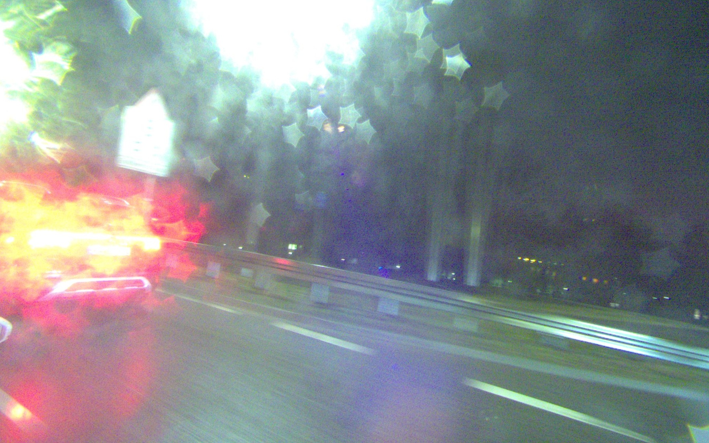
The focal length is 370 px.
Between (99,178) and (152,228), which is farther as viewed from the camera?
(99,178)

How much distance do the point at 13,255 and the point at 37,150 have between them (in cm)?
5195

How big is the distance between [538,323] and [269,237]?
54.1 meters

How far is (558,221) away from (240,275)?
272ft

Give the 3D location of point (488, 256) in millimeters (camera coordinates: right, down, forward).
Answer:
(19263, 4848, 52382)

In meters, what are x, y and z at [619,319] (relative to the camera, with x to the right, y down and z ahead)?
(8.53, 3.04, 11.64)

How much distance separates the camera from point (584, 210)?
239 ft

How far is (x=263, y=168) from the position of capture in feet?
29.9

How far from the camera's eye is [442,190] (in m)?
18.2

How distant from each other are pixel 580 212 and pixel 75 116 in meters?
82.7

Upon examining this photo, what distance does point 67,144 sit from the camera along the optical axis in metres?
9.27

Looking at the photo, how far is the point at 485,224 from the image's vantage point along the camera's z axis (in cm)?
1811

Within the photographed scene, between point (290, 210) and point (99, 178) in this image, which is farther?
point (290, 210)

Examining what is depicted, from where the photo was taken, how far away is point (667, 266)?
5379cm

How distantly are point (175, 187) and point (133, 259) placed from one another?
6783 mm

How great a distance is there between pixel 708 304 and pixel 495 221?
102 ft

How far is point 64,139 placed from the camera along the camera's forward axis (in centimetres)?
935

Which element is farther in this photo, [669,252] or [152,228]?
[669,252]

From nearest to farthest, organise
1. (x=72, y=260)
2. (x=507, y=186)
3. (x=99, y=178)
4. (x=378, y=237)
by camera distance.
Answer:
(x=72, y=260) < (x=99, y=178) < (x=378, y=237) < (x=507, y=186)

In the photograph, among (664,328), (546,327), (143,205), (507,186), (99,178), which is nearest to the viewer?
(143,205)

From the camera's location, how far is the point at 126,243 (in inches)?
177

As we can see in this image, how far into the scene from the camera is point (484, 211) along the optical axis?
1822 cm

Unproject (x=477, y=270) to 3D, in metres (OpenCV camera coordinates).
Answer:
(5.98, 2.28, 17.73)
